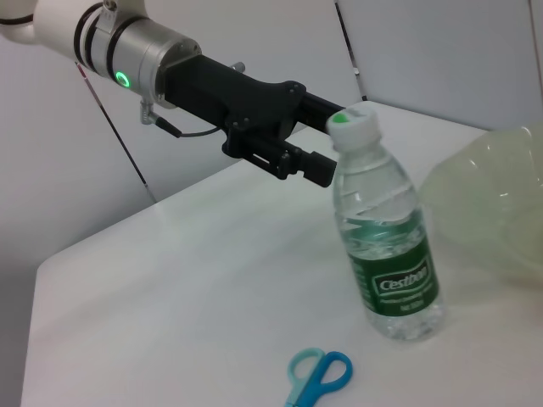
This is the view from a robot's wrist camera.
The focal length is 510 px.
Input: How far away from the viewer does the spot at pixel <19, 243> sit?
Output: 0.777 m
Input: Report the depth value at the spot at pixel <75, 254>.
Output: 0.770 m
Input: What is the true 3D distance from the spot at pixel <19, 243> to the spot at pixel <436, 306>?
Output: 0.638 m
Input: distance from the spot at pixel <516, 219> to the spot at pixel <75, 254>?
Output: 0.601 m
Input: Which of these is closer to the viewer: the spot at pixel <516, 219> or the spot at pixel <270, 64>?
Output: The spot at pixel <516, 219>
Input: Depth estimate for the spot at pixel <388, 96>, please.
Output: 0.827 m
